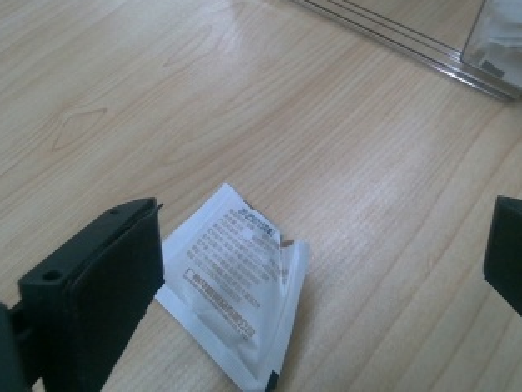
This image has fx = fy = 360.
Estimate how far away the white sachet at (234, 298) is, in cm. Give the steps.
Real size: about 4.8 cm
Edge pixels: (194, 337), (295, 241)
Size in pixels = sqrt((295 - 194)^2 + (337 - 241)^2) = 139 px
Distance from the camera = focal length * real size / size in pixels = 360 * 4.8 / 139 = 12.4 cm
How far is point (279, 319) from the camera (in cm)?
11.3
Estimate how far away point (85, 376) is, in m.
0.061
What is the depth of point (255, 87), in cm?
17.6
